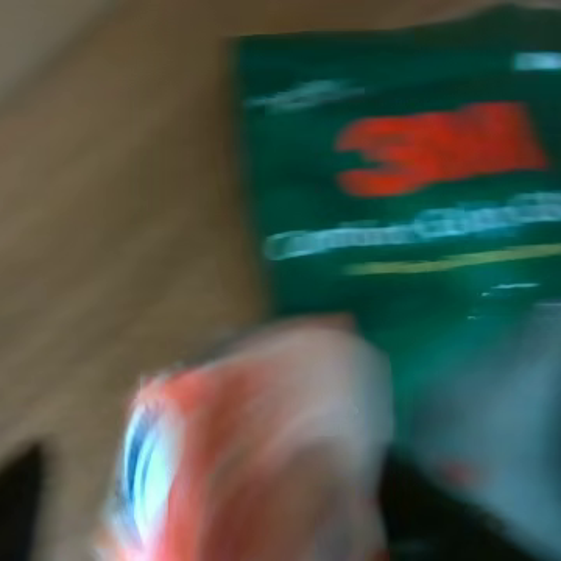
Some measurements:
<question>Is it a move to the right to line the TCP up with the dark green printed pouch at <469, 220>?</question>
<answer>Yes</answer>
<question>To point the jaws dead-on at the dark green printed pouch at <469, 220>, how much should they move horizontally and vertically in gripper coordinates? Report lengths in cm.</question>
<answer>Right: 8.4 centimetres, up: 2.1 centimetres.</answer>
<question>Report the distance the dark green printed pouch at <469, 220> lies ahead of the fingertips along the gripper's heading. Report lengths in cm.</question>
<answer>Approx. 8.6 centimetres.</answer>
